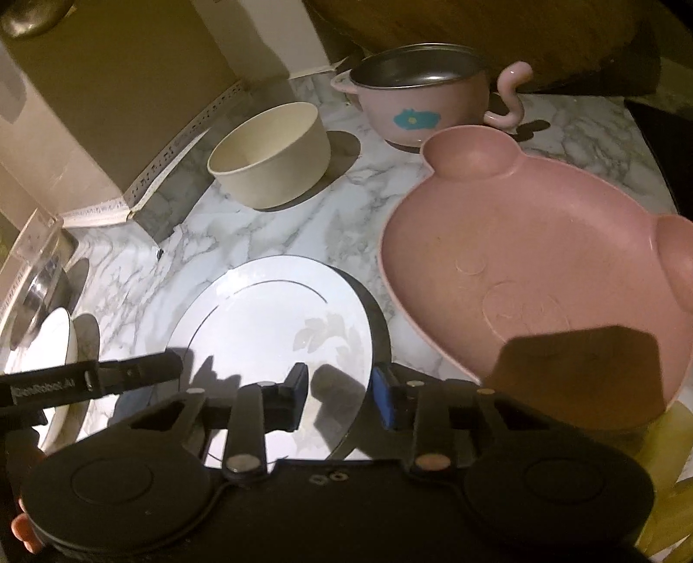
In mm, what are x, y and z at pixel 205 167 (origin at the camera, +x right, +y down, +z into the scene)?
(-169, -158, 359)

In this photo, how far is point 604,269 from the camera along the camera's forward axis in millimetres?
149

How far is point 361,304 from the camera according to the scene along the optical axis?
0.188m

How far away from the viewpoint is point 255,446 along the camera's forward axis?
0.061 meters

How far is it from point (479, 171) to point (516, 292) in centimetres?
9.6

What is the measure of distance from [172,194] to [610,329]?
0.420 meters

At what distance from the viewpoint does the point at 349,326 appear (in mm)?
189

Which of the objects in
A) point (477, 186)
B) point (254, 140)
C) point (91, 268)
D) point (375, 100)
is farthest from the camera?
point (91, 268)

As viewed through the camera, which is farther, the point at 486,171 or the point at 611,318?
the point at 486,171

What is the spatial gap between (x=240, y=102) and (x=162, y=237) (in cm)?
21.8

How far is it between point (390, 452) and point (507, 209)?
0.553ft

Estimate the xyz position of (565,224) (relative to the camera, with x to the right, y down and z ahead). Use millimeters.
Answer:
(148, -45, 171)

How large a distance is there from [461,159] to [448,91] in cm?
5.5

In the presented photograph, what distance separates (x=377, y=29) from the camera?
0.263 meters

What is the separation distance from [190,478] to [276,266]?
192 mm

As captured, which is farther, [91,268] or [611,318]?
[91,268]

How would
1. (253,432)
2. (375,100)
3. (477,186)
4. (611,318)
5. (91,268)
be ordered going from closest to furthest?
1. (253,432)
2. (611,318)
3. (477,186)
4. (375,100)
5. (91,268)

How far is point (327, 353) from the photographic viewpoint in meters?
0.189

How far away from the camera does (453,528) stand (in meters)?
0.039

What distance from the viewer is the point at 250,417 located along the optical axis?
0.075 meters

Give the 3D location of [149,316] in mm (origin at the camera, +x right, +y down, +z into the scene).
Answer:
(-188, 23, 279)

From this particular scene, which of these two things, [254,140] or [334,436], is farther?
[254,140]

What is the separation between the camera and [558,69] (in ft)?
0.738
